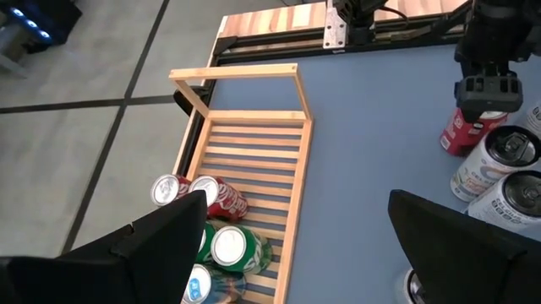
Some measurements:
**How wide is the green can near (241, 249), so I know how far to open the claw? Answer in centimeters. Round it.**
6 centimetres

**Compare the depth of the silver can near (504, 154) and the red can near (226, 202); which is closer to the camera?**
the silver can

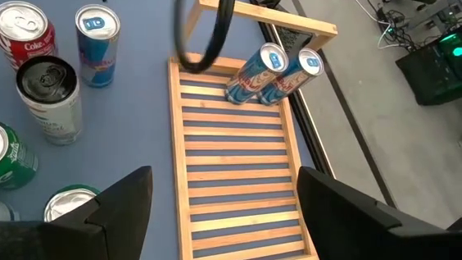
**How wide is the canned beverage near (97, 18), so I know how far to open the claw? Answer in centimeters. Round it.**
5 centimetres

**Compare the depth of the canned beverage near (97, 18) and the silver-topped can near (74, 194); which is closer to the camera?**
the silver-topped can

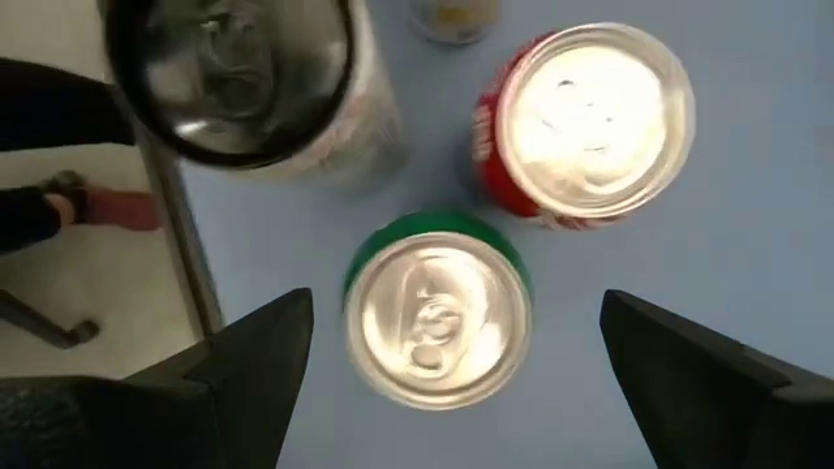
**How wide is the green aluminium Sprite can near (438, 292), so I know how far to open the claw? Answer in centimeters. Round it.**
5 centimetres

